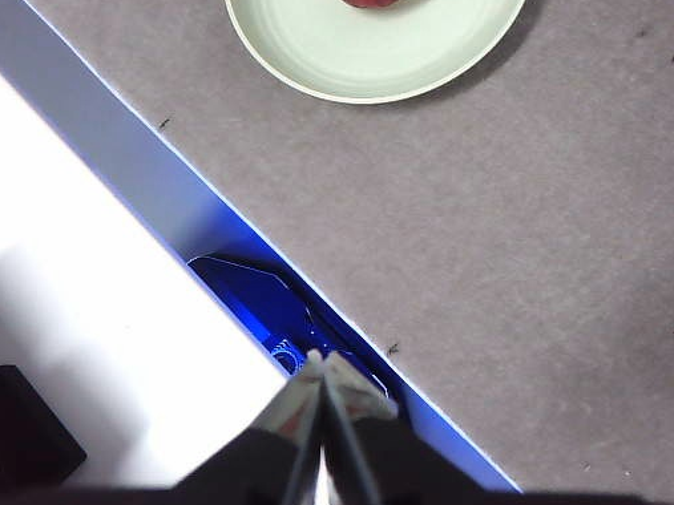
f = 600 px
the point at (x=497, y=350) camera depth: 0.36 m
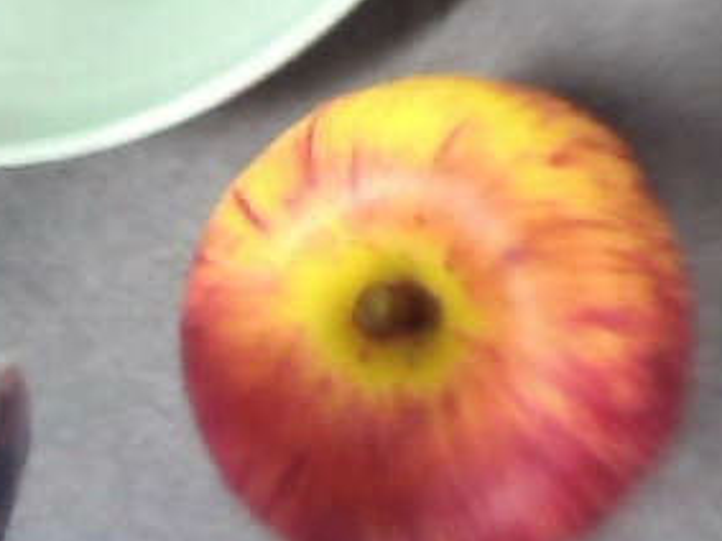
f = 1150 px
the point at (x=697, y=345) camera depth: 0.20 m
